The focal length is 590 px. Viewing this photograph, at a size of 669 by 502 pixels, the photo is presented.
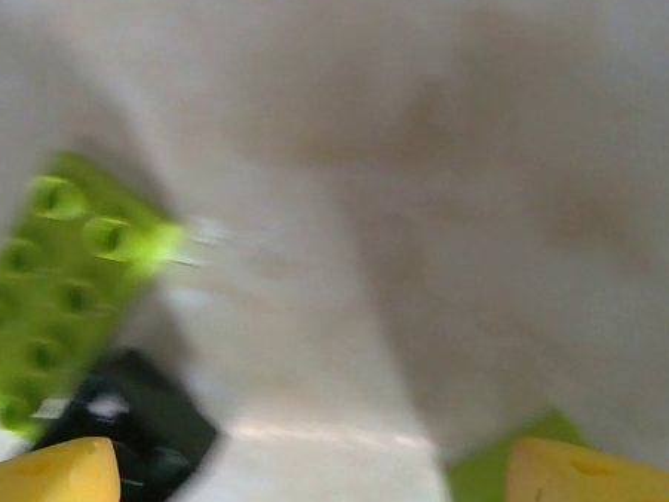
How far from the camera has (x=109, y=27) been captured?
0.131 metres

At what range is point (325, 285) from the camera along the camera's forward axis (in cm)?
13.4

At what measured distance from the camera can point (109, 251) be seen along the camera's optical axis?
0.123 m

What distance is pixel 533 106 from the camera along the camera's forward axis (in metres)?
0.127

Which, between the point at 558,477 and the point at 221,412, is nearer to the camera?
the point at 558,477

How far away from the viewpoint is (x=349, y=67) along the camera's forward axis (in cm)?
12.8

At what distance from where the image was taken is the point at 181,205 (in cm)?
13.4

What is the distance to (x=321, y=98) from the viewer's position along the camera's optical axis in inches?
5.10

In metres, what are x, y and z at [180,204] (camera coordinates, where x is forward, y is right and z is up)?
(0.134, -0.036, 0.011)

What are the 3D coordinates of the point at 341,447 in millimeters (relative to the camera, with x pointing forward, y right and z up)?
(138, 2, -46)

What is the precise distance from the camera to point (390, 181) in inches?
5.14

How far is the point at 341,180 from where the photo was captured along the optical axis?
0.431 ft

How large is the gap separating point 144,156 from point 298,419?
0.071 m

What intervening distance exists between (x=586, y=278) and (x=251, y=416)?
0.083m

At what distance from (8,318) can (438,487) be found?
0.347ft

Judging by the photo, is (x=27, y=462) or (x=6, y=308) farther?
(x=6, y=308)

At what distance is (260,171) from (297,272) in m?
0.025

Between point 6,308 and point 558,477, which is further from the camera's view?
point 6,308

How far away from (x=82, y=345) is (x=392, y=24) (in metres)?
0.098

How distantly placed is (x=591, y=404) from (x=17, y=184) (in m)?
0.143

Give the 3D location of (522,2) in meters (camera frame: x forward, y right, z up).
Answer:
(0.125, 0.040, 0.053)
